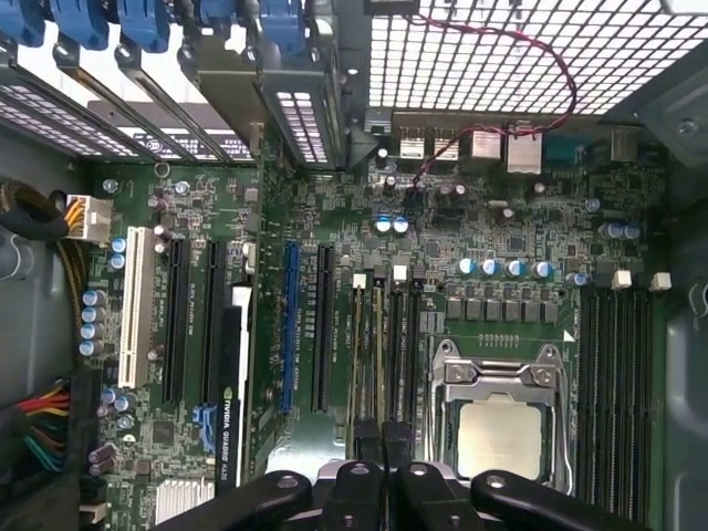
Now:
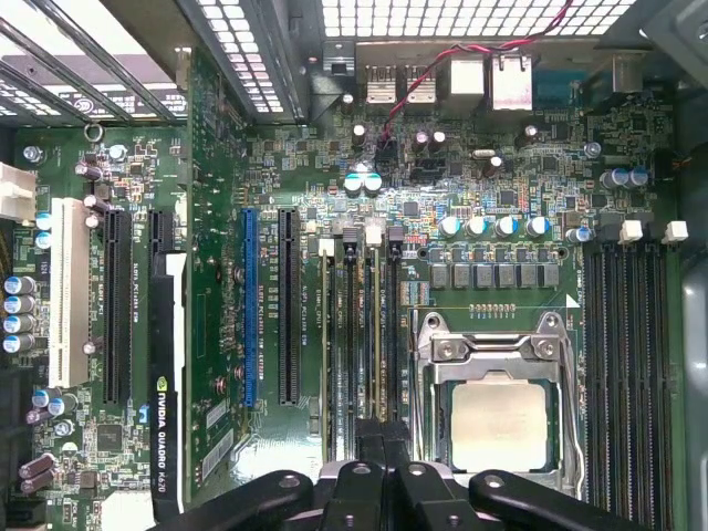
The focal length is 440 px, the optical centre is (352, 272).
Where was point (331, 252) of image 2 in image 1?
[363, 285]
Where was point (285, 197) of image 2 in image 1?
[324, 233]
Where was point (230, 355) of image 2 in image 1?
[275, 370]
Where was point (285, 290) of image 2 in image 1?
[322, 314]
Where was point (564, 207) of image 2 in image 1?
[566, 253]
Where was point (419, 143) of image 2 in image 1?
[443, 194]
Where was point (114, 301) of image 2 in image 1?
[175, 316]
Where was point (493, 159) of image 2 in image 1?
[506, 211]
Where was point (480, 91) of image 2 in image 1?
[497, 156]
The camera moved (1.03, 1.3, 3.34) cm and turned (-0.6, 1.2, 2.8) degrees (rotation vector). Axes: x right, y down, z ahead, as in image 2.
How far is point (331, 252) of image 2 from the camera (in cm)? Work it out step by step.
Match in image 1: (363, 285)
Lens distortion: small
Without the rotation = (363, 285) rotated by (0.6, -1.2, -2.8) degrees = (354, 280)
Shift in y = 280 - 252 = 28 px
Pixels from centre = 280 - 272 = 8 px
Depth = (focal length * move down - pixels from centre * move ahead) / shift = (440 * 1.3 - 8 * 3.34) / 28 = (572 - 26.72) / 28 = 545.28 / 28 = 19.5 cm
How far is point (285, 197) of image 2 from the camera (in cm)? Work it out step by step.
Match in image 1: (324, 233)
Lens distortion: small
Without the rotation = (324, 233) rotated by (0.6, -1.2, -2.8) degrees = (313, 230)
Shift in y = 230 - 197 = 33 px
Pixels from centre = 230 - 272 = -42 px
Depth = (focal length * move down - pixels from centre * move ahead) / shift = (440 * 1.3 - (-42) * 3.34) / 33 = (572 - (-140.28)) / 33 = 712.28 / 33 = 21.6 cm
